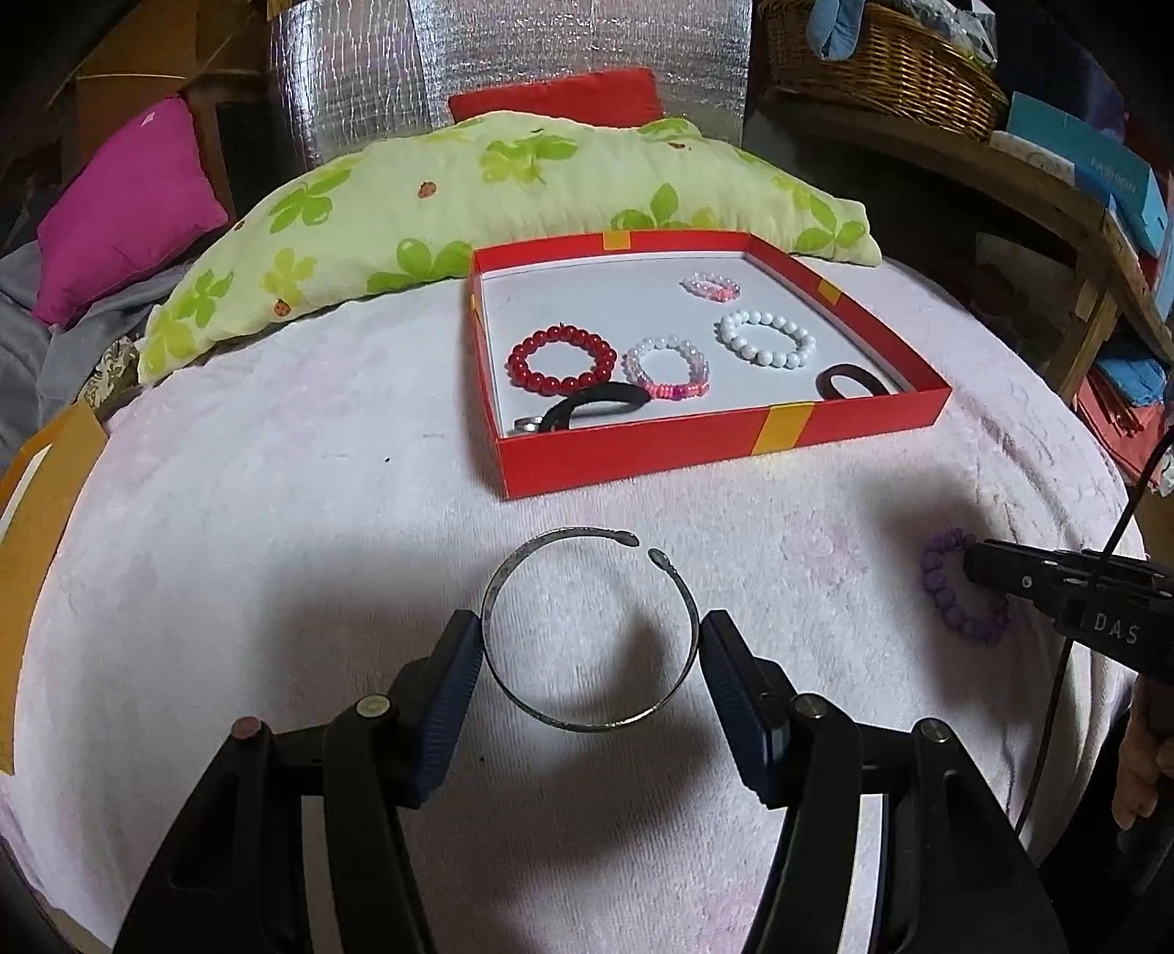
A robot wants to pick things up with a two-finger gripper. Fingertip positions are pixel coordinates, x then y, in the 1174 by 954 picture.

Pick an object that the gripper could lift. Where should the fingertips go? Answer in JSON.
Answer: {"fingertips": [[706, 330], [825, 356]]}

